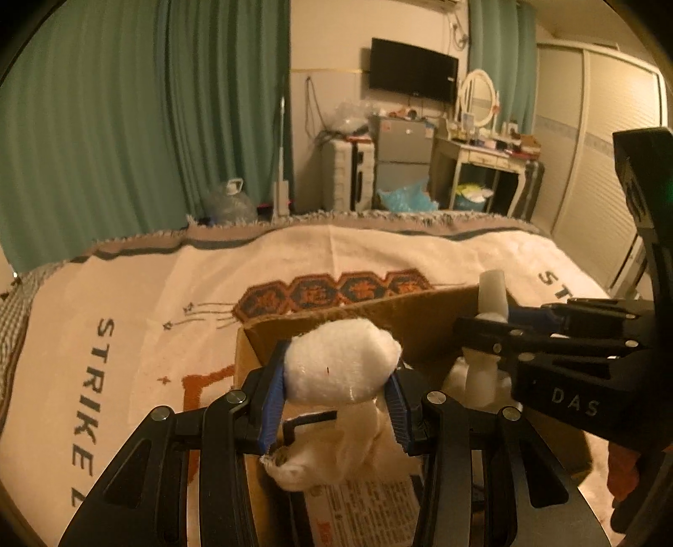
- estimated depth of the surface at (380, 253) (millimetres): 376
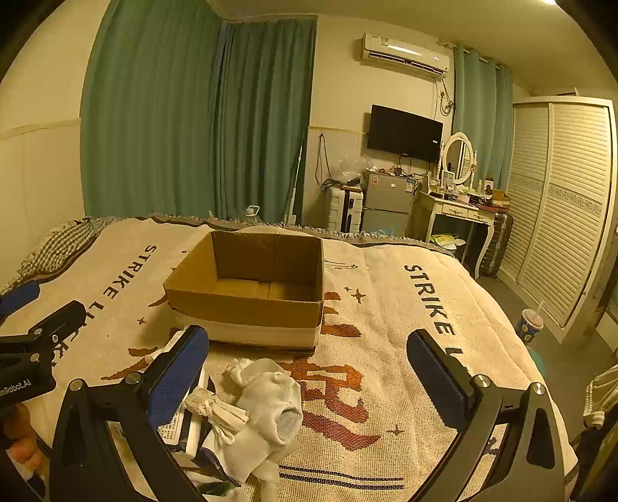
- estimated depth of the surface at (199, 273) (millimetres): 389
